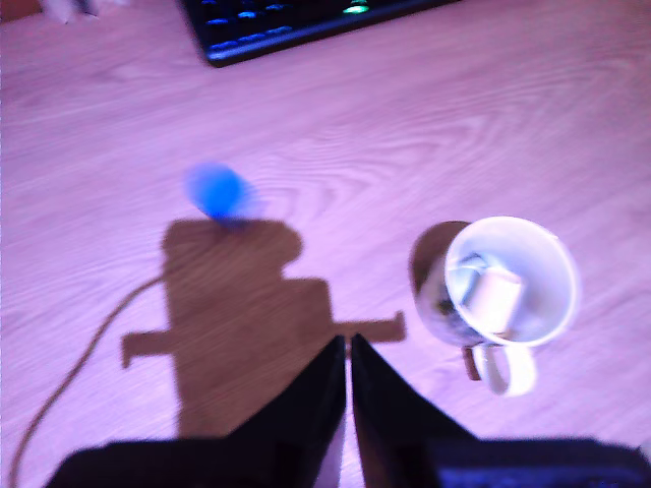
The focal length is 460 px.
How far off is the point at (96, 301) from whoever took this picture? Answer: Roughly 320 mm
So how far away from us is the point at (210, 74) in this picture? Answer: Roughly 385 mm
560 mm: is the point at (554, 84) farther than that from the camera? Answer: No
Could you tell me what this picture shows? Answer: A blurry view from above of a wooden surface with a white mug holding some small items, a bright blue spot, a dark shadow, part of a black device with lit spots at the top, and dark gripper fingers at the bottom.
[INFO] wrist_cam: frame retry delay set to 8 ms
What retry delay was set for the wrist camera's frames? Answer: 8 ms
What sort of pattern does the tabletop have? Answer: A wood grain pattern.
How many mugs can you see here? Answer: Just one.
